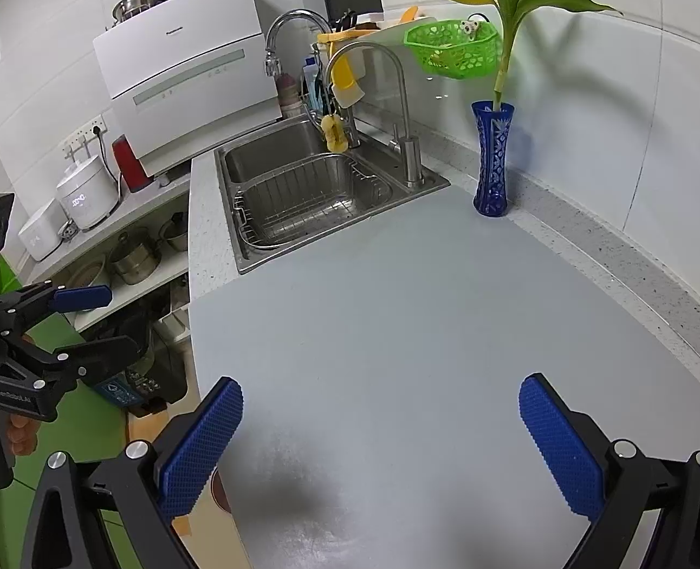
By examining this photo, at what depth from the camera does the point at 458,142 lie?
56.3 cm

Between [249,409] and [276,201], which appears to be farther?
[276,201]

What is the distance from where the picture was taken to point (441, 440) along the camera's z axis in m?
0.28

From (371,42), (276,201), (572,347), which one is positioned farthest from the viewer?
(276,201)

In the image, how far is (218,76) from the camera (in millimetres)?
863

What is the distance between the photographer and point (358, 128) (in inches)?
34.50

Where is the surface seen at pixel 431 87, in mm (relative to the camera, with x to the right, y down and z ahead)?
(154, -392, 564)

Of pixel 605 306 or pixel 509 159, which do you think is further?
pixel 509 159

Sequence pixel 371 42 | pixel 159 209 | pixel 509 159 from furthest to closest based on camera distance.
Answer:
pixel 159 209, pixel 509 159, pixel 371 42

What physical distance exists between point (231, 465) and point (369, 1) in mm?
1037

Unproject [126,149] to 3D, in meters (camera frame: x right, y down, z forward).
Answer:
(-0.892, -0.522, 1.017)

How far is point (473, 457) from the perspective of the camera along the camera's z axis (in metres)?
0.26

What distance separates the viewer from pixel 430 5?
0.42 metres

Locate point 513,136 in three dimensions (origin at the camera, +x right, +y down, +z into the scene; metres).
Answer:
(0.250, -0.232, 0.436)

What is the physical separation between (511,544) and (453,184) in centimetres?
55.5

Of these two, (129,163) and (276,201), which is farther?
(129,163)

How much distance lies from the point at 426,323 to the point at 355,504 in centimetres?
21.3

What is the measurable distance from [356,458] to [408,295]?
208mm

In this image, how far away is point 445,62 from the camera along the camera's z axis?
14.64 inches

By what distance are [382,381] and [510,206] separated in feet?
1.19

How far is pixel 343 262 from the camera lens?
0.48m

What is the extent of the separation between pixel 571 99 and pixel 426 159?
378 millimetres

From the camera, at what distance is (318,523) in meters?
0.24
